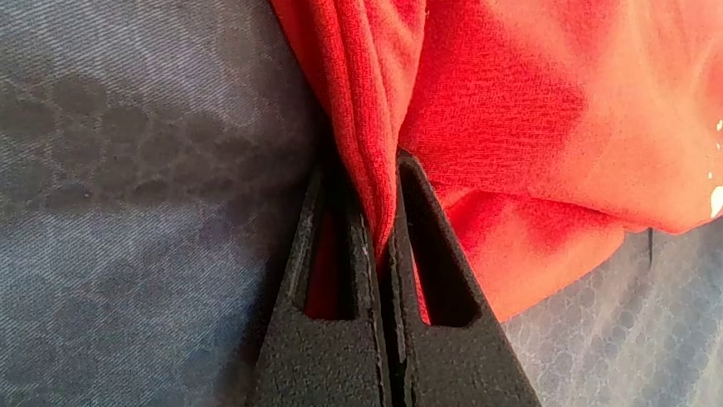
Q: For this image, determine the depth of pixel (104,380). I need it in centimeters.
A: I'd say 7.3 centimeters.
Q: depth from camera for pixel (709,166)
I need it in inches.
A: That's 6.9 inches.
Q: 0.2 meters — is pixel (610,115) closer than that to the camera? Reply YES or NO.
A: YES.
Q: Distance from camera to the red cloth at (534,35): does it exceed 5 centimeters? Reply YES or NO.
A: YES.
